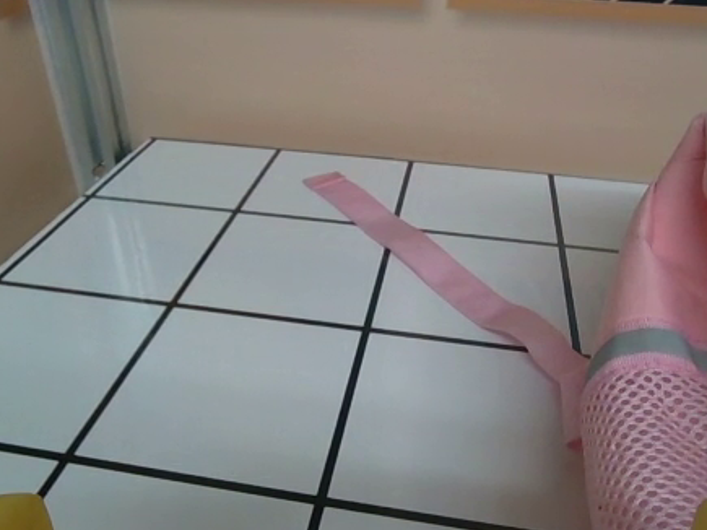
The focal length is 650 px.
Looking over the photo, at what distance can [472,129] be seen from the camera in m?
0.475

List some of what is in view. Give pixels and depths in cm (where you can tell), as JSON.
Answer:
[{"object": "mesh side pocket", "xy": [706, 456]}, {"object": "pink strap", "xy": [446, 277], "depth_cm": 34.8}]

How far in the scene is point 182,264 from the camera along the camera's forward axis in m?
0.356

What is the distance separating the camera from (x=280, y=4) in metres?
0.457

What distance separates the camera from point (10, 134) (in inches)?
16.65

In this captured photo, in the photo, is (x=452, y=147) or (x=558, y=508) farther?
(x=452, y=147)

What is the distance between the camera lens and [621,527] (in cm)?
15.6

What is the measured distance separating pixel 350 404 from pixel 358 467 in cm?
3.4

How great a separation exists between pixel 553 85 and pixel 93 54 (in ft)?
1.093

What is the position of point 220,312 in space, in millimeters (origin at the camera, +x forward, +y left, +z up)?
(319, 66, -24)

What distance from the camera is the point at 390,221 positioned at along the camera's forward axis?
396mm

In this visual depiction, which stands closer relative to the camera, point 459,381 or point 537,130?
point 459,381

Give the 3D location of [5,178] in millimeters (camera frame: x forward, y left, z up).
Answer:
(419, 225, 56)

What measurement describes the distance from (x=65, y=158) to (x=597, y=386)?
42.4 cm

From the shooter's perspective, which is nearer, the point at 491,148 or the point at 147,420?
the point at 147,420

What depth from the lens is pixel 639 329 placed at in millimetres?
191

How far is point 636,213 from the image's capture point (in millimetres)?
238

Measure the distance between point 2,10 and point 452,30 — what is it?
293mm
